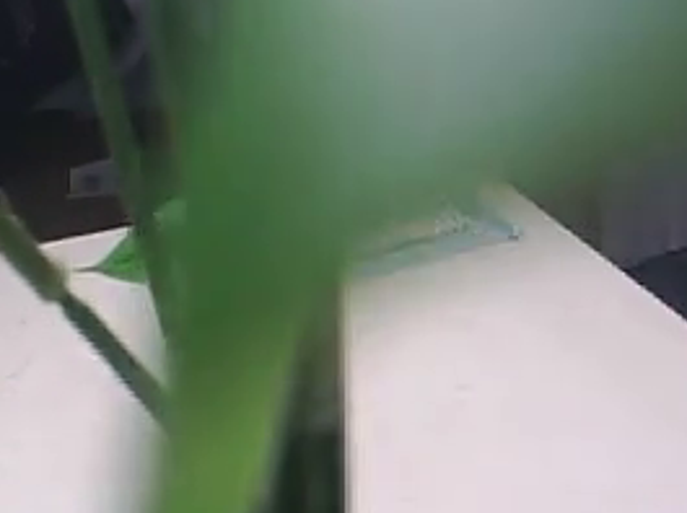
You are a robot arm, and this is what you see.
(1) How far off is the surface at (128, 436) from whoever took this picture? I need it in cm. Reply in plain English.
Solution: The camera is separated from the surface at (128, 436) by 51.4 centimeters.
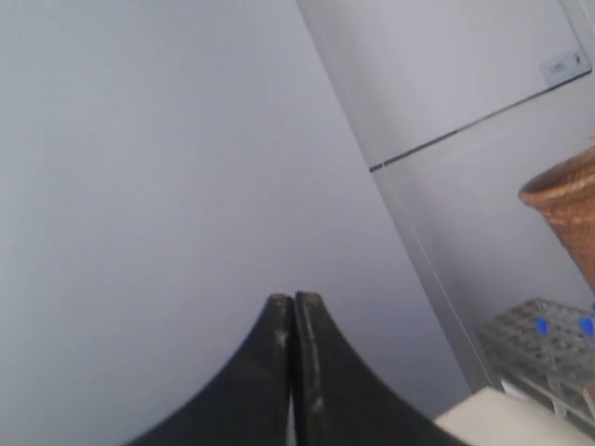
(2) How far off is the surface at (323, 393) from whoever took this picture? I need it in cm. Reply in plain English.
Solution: The camera is separated from the surface at (323, 393) by 7.3 centimeters.
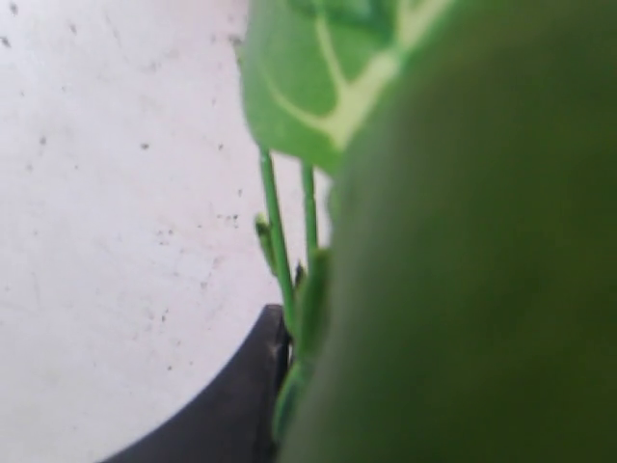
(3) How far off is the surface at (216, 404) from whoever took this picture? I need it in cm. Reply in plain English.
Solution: The camera is separated from the surface at (216, 404) by 7.4 centimeters.
